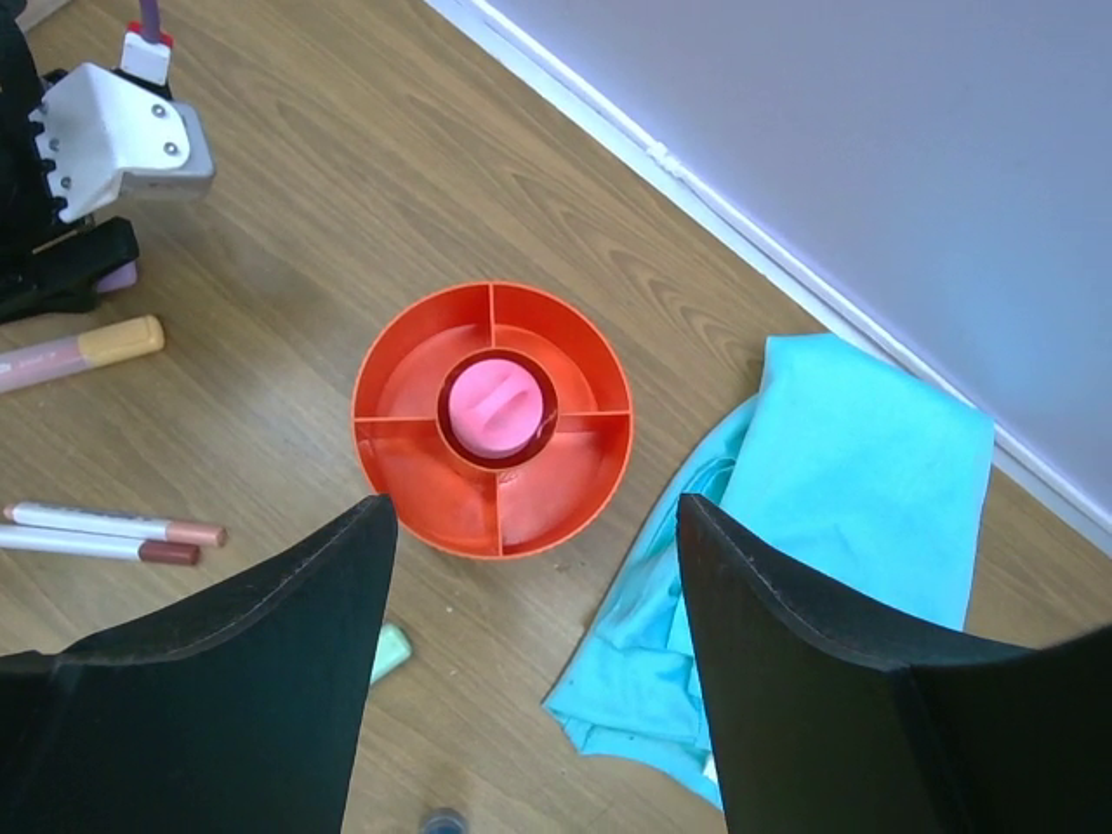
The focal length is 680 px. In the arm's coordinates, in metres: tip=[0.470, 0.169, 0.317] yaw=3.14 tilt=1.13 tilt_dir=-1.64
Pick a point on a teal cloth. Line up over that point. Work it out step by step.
Teal cloth: at (852, 464)
Going straight down, the gripper lands at: (493, 560)
Error right in the image ≈ 0.244 m
Error up in the image ≈ 0.066 m
Image right, in the arm's axes = (cos(yaw), sin(yaw)) = (cos(3.14), sin(3.14)) = (-1.000, 0.002)
Image up, in the arm's axes = (-sin(yaw), cos(yaw)) = (-0.002, -1.000)
Move = error right * image right + error up * image up = 0.244 * (-1.000, 0.002) + 0.066 * (-0.002, -1.000) = (-0.244, -0.066) m
Goal = tip + move = (0.470, 0.169) + (-0.244, -0.066) = (0.226, 0.103) m
Distance to move = sqrt((-0.244)^2 + (-0.066)^2) = 0.253 m
Lined up already (within 0.02 m)? 0.253 >= 0.02, so no
